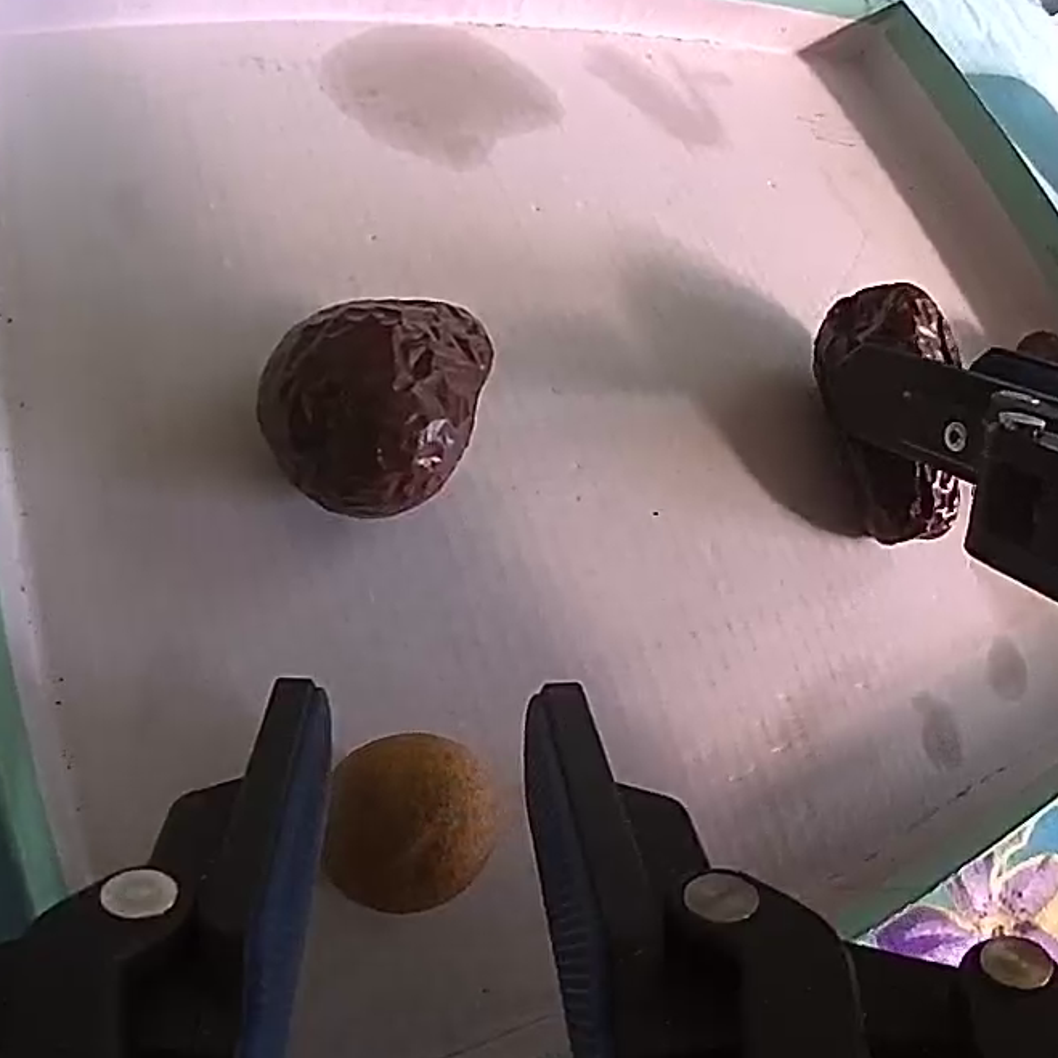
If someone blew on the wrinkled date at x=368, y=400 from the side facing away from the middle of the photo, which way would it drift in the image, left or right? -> right
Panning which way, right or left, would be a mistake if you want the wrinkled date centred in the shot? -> right
